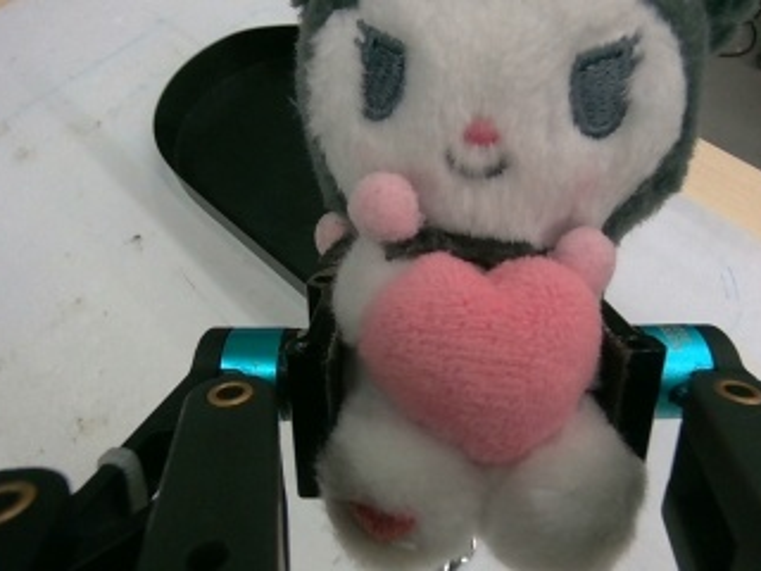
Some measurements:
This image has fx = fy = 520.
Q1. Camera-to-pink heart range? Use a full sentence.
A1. The photo places the pink heart at a depth of 6.4 centimetres.

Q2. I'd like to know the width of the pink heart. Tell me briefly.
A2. The width of the pink heart is 2.9 centimetres.

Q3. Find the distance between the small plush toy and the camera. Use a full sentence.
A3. Relative to the camera, the small plush toy sits at a depth of 6.6 centimetres.

